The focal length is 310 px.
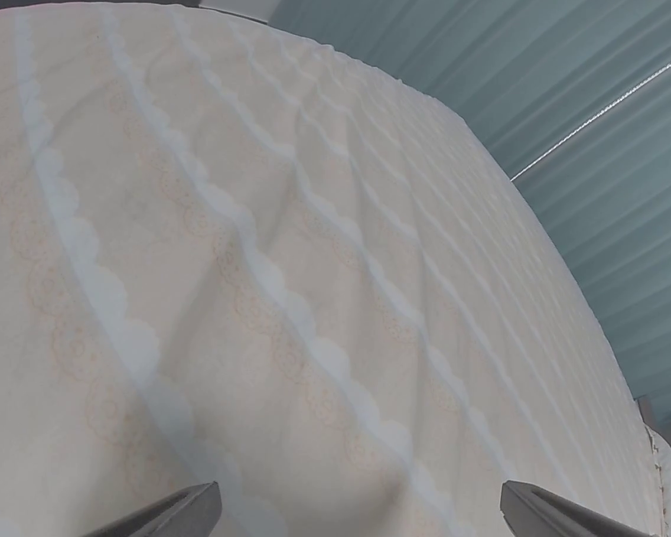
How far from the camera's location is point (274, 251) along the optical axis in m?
0.169

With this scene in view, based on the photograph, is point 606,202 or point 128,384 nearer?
point 128,384

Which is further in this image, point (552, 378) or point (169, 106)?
point (552, 378)

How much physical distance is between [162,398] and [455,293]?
0.243 m

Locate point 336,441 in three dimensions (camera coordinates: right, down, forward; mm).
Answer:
(-1, 78, 124)

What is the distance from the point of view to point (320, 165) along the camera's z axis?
250 millimetres

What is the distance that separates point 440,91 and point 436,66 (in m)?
0.124

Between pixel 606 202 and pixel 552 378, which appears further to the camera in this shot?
pixel 606 202

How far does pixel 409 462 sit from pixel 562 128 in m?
1.464

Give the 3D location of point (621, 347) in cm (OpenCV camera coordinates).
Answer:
(138.1, 30.4, 108.1)

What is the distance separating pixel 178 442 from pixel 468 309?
0.824 feet

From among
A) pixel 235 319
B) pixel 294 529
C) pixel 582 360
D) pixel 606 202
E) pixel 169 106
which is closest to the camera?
pixel 294 529

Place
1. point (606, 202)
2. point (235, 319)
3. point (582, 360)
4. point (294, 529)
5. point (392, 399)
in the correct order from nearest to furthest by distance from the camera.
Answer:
point (294, 529) < point (235, 319) < point (392, 399) < point (582, 360) < point (606, 202)

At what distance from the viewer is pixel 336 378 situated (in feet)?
0.473

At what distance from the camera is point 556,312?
1.593 ft

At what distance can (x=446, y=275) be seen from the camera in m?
0.273

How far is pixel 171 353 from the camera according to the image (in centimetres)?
10.9

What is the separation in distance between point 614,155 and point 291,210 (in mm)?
1447

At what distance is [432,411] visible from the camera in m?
0.168

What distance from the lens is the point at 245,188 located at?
0.608 ft

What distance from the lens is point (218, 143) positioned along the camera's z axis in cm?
19.6

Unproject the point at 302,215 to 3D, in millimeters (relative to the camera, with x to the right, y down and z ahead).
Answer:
(-21, -34, 200)

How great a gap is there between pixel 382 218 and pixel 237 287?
0.152 meters
